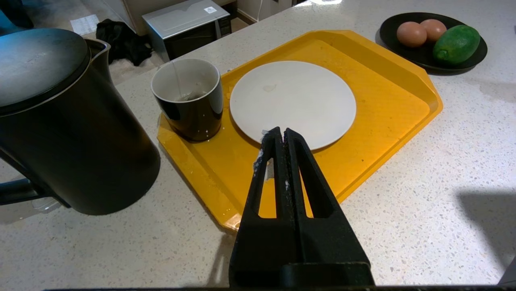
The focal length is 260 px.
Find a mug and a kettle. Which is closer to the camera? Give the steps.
Mug: pixel (185, 83), depth ≈ 38.0 cm
Kettle: pixel (78, 146), depth ≈ 25.4 cm
Comparison: 25.4 < 38.0
Closer: kettle
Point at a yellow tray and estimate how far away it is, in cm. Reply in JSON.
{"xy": [398, 99], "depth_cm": 45.4}
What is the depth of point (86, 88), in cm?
23.4
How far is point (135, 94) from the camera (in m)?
0.472
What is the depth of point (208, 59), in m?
0.528
